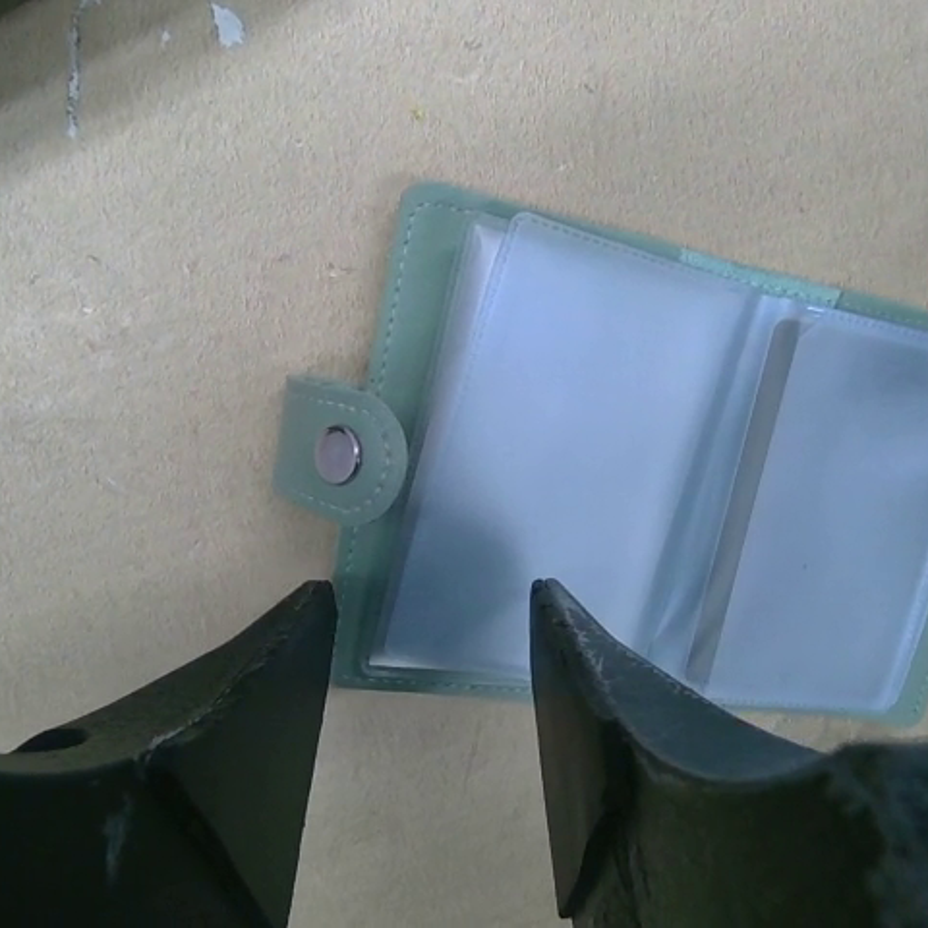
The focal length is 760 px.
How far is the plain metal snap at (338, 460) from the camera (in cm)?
13.1
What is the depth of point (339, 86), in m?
0.141
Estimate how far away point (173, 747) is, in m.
0.069
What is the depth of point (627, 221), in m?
0.158
